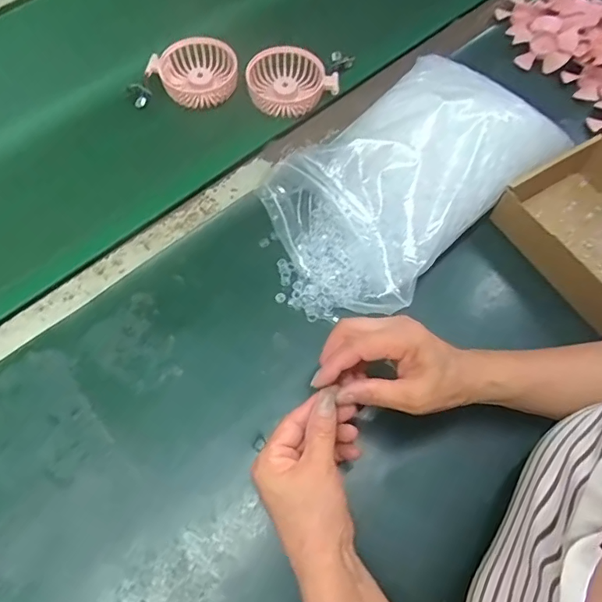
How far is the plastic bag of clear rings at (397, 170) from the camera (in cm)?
47.2
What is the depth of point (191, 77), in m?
0.562
